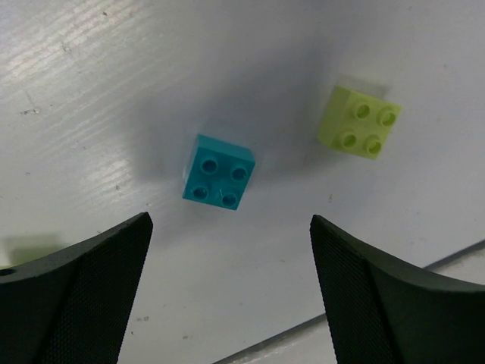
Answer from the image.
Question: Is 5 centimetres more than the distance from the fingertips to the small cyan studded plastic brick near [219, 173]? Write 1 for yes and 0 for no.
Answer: 1

